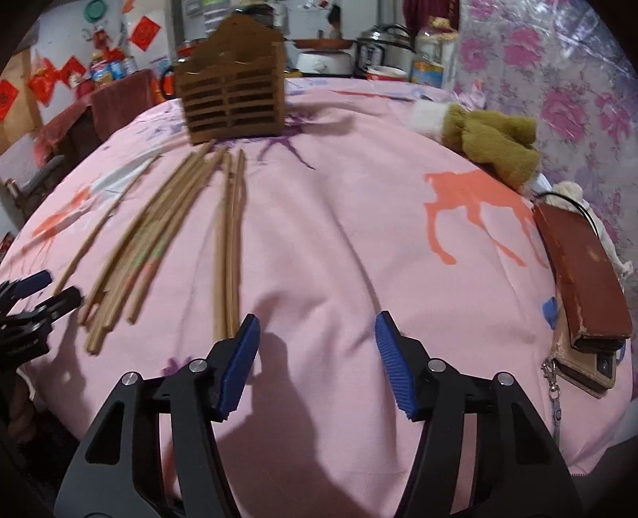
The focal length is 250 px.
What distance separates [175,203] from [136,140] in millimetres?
360

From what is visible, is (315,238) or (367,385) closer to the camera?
(367,385)

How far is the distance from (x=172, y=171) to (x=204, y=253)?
165 mm

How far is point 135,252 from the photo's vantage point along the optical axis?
164 mm

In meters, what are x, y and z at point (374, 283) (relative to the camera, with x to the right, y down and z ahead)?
(0.034, 0.017, 0.147)

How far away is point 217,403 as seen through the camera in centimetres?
5.8

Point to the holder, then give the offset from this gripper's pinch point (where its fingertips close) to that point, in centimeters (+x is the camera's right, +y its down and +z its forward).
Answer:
[235, 99], offset (-11.1, -24.1, 13.3)

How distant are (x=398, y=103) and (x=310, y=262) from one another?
1.542 ft

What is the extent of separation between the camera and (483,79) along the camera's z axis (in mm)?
395

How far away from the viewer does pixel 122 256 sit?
161mm

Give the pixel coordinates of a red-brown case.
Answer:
(578, 271)

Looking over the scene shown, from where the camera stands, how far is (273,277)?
14.8 centimetres

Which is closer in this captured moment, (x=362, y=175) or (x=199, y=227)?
(x=199, y=227)

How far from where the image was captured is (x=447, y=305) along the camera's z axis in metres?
0.135

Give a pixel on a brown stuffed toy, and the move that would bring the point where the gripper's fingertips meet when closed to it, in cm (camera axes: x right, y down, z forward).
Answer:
(495, 139), offset (20.2, -17.1, 7.7)

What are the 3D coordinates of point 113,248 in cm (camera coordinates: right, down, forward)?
(-19.4, -0.7, 17.1)

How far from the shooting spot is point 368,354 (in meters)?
0.114

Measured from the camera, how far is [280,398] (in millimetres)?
102

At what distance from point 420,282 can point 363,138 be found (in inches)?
8.26

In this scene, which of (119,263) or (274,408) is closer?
(274,408)
